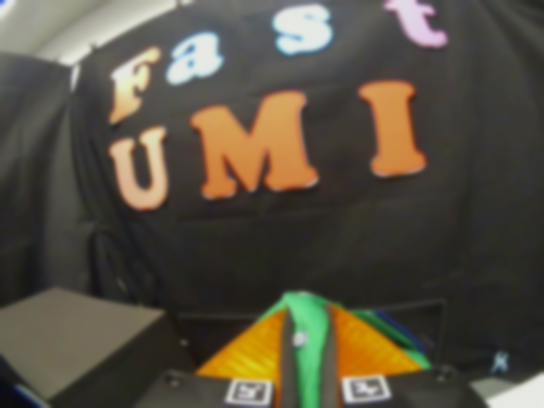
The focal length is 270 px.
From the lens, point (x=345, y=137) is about 71.4cm away.
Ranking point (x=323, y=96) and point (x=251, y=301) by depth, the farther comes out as point (x=251, y=301).
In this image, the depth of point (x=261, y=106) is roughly 77.7cm.
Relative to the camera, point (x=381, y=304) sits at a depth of 76.1cm.
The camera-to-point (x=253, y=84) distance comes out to 77.8cm.
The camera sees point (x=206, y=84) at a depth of 82.9cm.
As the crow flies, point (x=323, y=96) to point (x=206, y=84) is 41.8cm.
